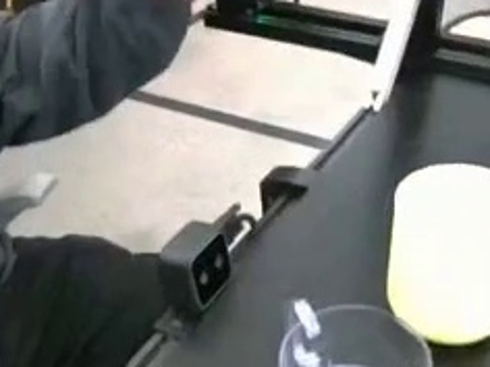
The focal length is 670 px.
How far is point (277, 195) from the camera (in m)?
0.57
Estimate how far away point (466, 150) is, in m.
0.62
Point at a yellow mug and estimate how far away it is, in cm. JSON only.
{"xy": [464, 249], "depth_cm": 37.9}
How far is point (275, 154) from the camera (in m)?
2.17
